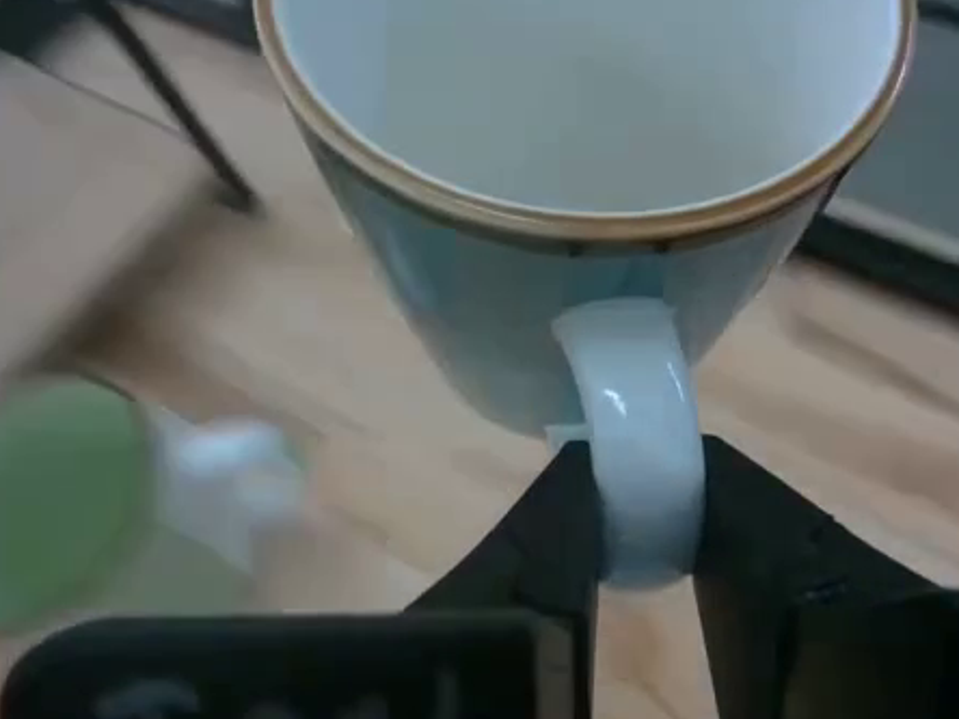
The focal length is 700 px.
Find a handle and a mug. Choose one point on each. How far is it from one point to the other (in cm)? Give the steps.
Handle: at (618, 342), depth ≈ 9.9 cm
Mug: at (590, 117), depth ≈ 14.4 cm
Gap in the image plane ≈ 4.6 cm
Depth gap = 14.4 - 9.9 = 4.5 cm
Straight-line distance = √(gap in the image plane² + depth gap²) = √(4.6² + 4.5²) = 6.4 cm
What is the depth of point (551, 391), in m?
0.126
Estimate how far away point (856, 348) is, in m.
0.342
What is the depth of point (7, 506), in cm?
24.6
